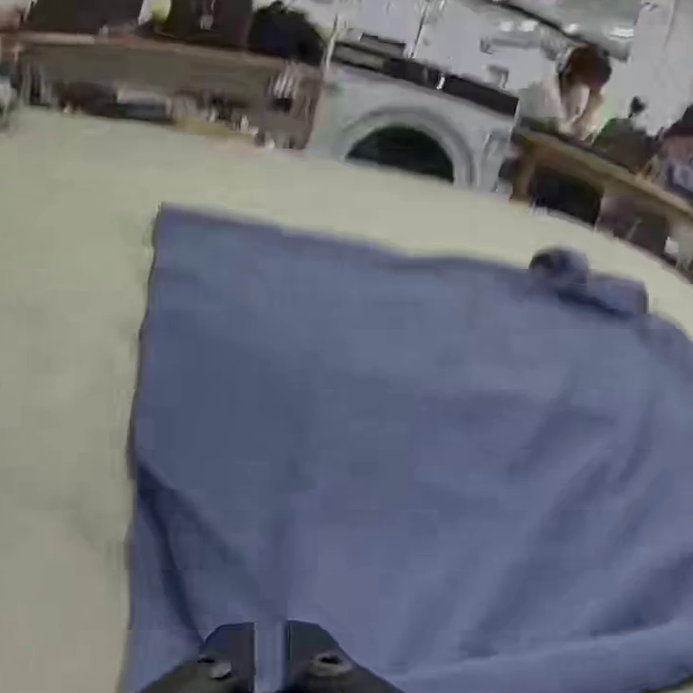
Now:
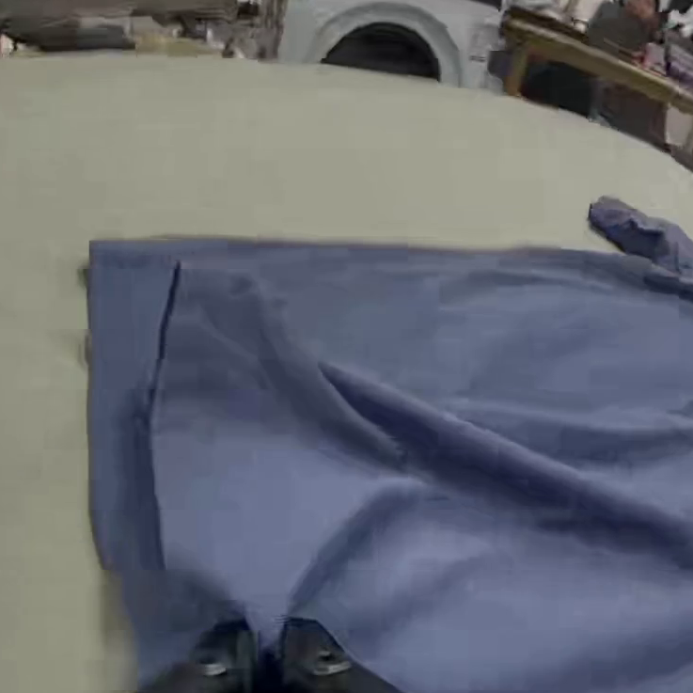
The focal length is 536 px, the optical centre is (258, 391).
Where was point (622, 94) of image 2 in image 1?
[629, 211]
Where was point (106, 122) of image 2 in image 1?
[154, 183]
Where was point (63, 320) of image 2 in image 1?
[118, 321]
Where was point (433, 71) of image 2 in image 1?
[447, 174]
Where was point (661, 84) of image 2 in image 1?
[660, 195]
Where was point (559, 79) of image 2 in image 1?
[569, 196]
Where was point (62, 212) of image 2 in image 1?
[117, 245]
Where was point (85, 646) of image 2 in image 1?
[118, 545]
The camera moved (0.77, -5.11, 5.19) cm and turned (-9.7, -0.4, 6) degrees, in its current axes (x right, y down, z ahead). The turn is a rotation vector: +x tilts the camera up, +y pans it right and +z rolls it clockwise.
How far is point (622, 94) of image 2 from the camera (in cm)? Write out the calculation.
Same point in image 1: (629, 211)
Lens distortion: too large to triangulate
Depth by eye ≈ 183.3 cm
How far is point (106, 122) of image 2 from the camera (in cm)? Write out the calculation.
Same point in image 1: (154, 183)
Lens distortion: too large to triangulate
Depth by eye ≈ 49.3 cm
